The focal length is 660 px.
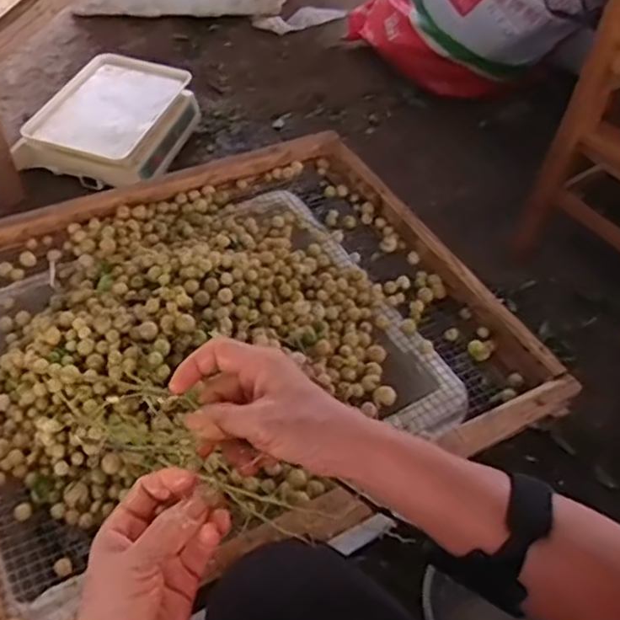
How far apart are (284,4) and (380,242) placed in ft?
4.07

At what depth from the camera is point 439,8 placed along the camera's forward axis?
1.34 meters

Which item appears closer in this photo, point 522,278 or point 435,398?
point 435,398

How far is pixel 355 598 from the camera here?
48.0 cm

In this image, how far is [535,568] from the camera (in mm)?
396

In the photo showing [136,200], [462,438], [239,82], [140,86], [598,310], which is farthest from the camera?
[239,82]

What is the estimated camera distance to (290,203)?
0.84 meters

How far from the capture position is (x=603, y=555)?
39.1cm

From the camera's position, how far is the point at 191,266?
675 mm

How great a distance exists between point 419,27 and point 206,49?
56.1cm

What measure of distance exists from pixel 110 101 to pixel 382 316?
84.1cm

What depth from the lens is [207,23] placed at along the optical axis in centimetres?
163.7

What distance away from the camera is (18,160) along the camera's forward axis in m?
1.19

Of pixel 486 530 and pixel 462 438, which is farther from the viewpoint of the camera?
pixel 462 438

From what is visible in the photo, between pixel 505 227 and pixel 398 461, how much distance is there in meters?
0.94

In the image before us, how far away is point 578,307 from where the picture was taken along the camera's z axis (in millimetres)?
1174

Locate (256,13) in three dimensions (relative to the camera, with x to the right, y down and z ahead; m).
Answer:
(-0.137, -0.764, 1.644)

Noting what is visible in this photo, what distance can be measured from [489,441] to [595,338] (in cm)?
59.0

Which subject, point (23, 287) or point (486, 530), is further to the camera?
point (23, 287)

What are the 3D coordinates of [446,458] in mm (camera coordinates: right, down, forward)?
(81, 88, 415)

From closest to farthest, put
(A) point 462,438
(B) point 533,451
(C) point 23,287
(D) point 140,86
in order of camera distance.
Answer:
(A) point 462,438 → (C) point 23,287 → (B) point 533,451 → (D) point 140,86

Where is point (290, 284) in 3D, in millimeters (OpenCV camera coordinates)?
(-23, -29, 720)

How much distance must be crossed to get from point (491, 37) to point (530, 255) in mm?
455
